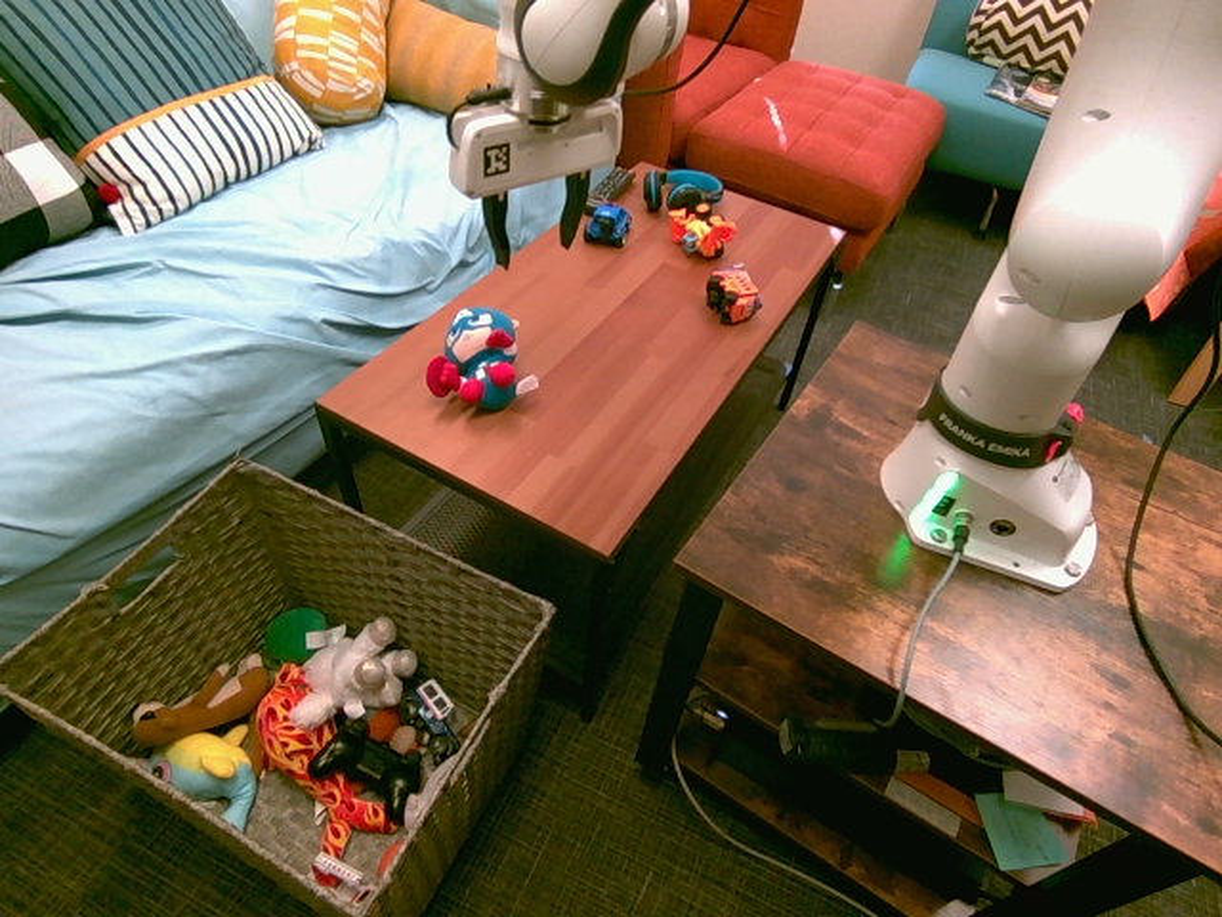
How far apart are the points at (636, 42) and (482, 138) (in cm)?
18.7
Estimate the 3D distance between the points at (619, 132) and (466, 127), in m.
0.184
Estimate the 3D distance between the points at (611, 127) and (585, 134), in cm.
3.3
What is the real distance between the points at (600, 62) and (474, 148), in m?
0.191
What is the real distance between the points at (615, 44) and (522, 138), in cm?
20.5
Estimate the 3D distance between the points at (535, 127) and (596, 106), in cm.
7.1
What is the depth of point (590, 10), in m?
0.560
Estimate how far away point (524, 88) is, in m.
0.713
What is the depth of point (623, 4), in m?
0.552
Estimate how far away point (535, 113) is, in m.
0.728
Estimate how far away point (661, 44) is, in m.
0.653
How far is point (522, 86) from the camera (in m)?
0.712
